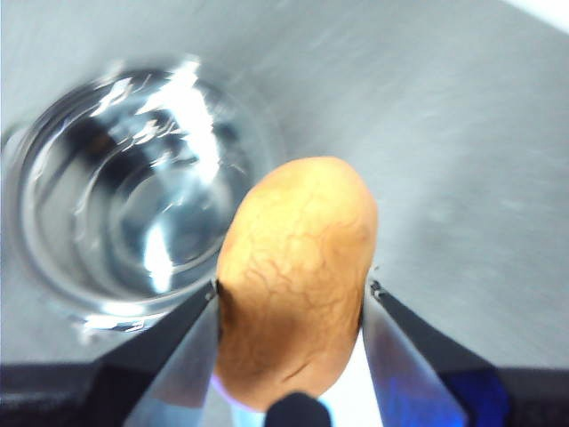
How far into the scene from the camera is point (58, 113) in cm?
36.4

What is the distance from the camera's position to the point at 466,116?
531mm

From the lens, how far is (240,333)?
0.115 m

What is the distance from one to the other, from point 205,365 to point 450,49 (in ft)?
1.917

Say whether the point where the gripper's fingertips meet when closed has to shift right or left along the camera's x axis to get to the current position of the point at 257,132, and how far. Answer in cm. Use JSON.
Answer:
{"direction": "left", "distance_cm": 3.1}

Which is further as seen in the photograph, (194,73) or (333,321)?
(194,73)

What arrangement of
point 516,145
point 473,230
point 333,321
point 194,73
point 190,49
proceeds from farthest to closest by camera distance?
point 190,49 > point 516,145 > point 473,230 > point 194,73 > point 333,321

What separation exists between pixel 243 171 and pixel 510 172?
34.1 cm

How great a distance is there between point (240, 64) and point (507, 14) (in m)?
0.393

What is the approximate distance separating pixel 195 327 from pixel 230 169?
349 millimetres

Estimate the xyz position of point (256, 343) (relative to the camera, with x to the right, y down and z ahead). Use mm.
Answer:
(-10, 37, 113)

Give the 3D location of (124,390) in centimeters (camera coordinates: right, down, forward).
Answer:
(-2.7, 2.9, 6.5)

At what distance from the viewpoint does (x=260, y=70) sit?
55.5cm

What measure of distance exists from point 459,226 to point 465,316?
10.5cm

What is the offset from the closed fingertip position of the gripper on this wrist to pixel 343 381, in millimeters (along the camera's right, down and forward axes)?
(56, 154, 295)

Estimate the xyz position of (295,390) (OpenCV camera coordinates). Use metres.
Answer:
(0.001, 0.050, 0.112)

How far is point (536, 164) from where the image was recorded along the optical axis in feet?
1.674

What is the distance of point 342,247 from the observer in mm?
116

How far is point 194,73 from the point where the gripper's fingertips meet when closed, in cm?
30.6

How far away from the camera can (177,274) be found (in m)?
0.427

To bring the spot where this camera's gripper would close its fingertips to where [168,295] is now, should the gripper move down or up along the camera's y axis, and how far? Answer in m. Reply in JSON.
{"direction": "down", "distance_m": 0.044}

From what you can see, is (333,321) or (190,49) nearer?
(333,321)

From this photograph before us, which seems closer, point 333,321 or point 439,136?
point 333,321

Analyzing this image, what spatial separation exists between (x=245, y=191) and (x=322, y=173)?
0.976ft

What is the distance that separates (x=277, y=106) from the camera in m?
0.538

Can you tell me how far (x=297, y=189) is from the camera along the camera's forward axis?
0.121m

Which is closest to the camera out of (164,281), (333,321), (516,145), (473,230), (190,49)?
(333,321)
